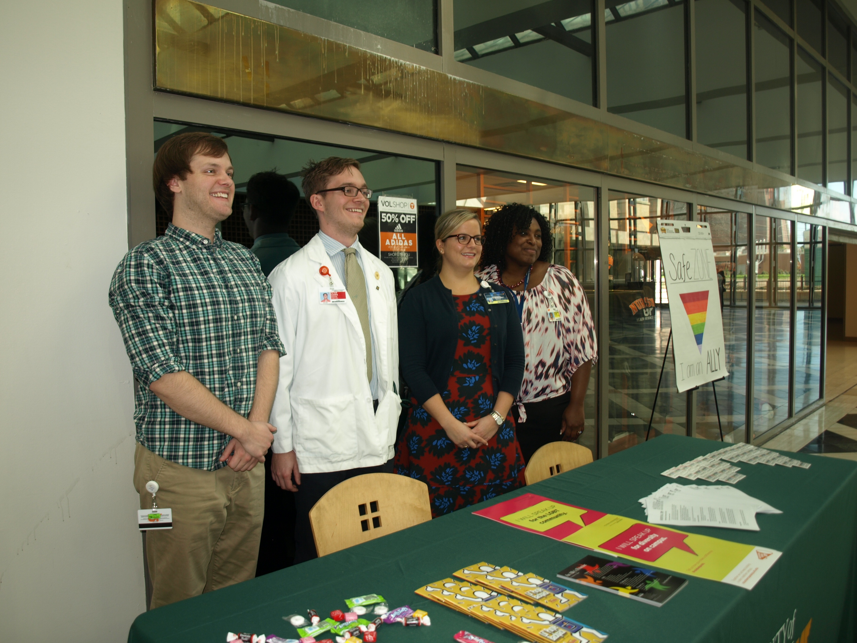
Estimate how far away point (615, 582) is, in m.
1.170
